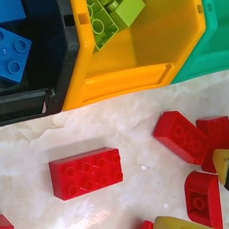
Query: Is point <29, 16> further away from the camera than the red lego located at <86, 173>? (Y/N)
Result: N
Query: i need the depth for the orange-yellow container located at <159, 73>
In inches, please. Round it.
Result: 11 inches
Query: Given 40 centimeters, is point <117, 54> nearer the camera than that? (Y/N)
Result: Y
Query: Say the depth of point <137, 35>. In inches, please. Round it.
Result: 12 inches
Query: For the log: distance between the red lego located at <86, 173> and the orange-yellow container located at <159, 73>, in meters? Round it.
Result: 0.11 meters
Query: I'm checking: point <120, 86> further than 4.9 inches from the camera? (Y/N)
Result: Y
